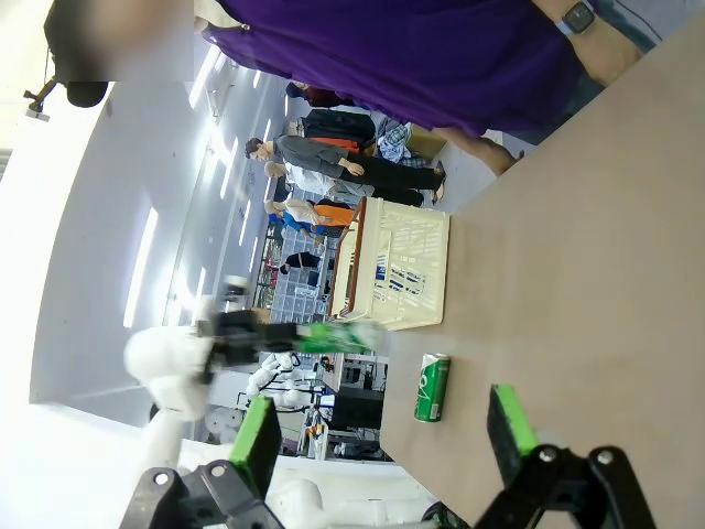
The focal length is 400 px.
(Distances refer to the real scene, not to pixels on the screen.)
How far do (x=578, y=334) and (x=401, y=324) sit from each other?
55.6cm

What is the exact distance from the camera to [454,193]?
9.811ft

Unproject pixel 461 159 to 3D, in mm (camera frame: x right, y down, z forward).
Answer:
(833, -880, 2918)

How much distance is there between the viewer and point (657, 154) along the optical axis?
0.309m

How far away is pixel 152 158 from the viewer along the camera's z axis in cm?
318.1

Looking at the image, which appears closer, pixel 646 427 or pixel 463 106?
pixel 646 427

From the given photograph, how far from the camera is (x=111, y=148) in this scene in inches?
97.05

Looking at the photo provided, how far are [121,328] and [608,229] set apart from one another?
3687 mm

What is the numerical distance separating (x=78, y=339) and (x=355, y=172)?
99.94 inches

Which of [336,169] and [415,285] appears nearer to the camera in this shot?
[415,285]

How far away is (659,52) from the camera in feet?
0.944

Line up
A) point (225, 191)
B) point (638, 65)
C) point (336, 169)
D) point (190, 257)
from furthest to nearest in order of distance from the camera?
point (225, 191) → point (190, 257) → point (336, 169) → point (638, 65)

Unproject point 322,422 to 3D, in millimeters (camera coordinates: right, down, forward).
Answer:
(-280, 1333, 3346)

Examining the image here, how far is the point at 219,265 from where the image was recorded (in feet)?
18.240

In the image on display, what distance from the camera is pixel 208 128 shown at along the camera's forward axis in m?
4.343

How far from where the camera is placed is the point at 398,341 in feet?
3.679

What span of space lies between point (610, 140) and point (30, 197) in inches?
101.47

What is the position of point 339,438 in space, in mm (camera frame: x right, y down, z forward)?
(-167, 1988, 4483)

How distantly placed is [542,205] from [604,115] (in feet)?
0.544

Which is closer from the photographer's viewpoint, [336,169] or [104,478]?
[104,478]

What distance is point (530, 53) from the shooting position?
483 millimetres

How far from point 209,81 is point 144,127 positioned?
1462mm

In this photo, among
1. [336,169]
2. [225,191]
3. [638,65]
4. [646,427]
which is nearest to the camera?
[646,427]
